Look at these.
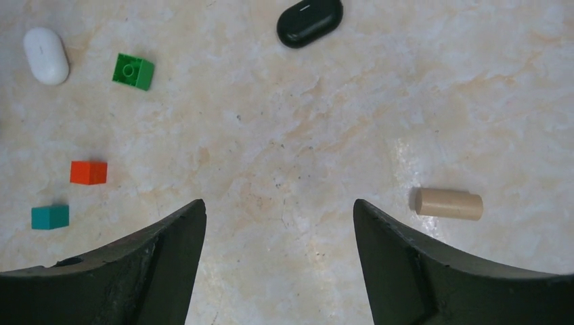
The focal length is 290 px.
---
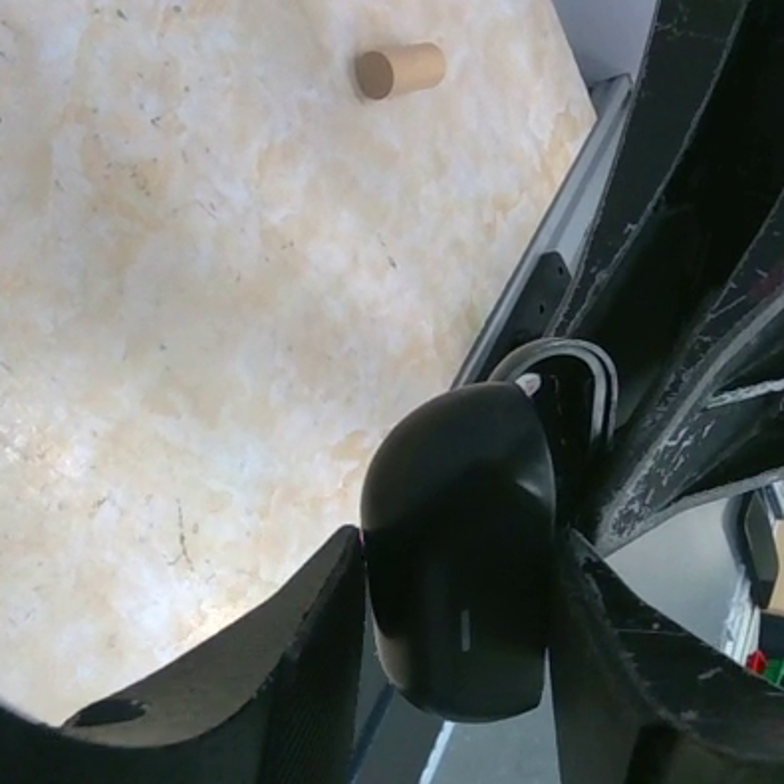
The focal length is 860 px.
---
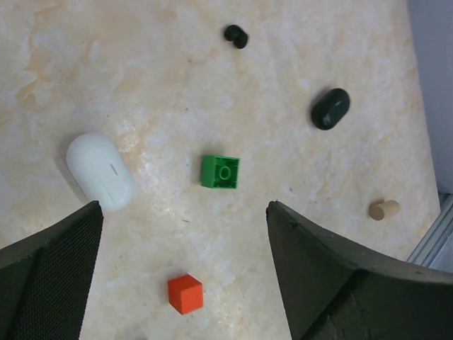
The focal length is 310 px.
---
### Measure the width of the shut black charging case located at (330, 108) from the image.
0.04 meters

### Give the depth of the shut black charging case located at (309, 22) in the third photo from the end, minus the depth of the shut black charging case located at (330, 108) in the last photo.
-0.11 meters

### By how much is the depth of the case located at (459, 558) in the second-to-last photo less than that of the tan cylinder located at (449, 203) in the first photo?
0.12 meters

